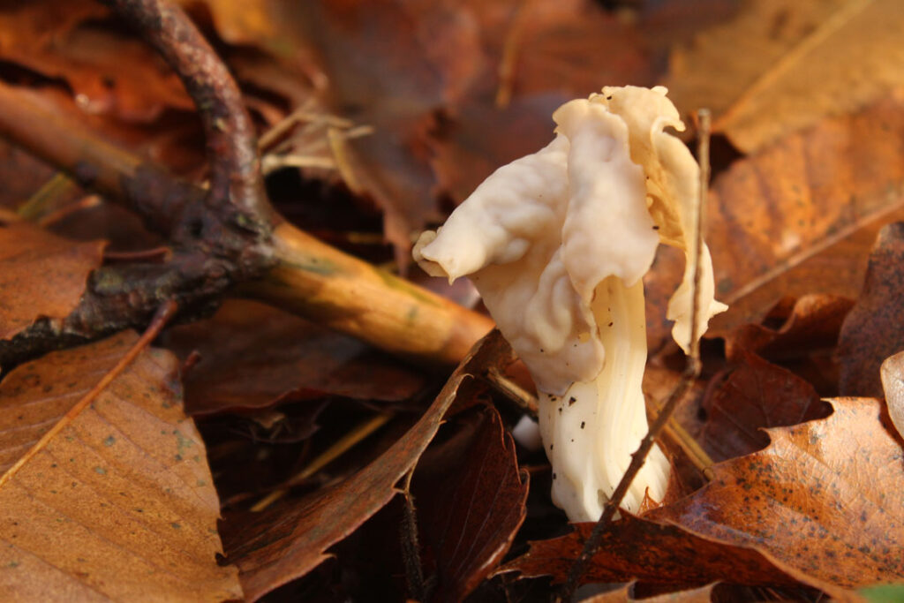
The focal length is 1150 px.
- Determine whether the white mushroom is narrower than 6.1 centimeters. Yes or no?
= yes
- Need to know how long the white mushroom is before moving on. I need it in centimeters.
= 6.0
